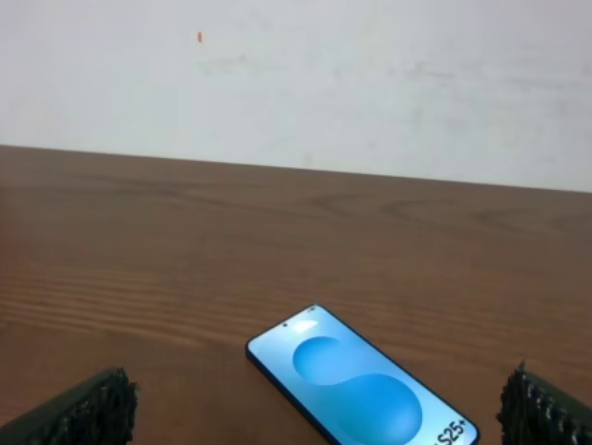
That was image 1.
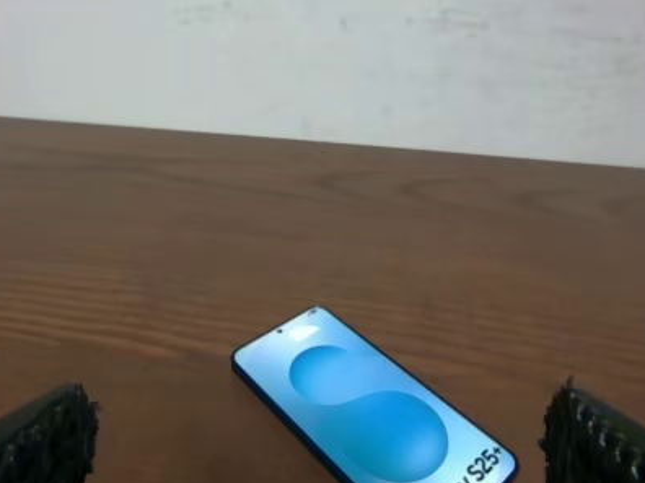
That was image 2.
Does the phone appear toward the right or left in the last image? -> right
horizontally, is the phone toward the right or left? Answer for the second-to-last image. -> right
